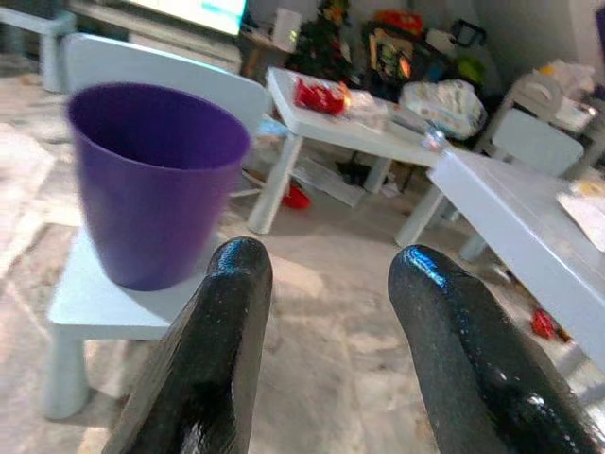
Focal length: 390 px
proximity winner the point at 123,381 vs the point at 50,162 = point at 123,381
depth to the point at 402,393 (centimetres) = 107.1
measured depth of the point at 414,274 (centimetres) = 9.1
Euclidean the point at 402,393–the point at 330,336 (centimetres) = 25.5
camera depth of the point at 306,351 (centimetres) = 107.5
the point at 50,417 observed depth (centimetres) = 75.3
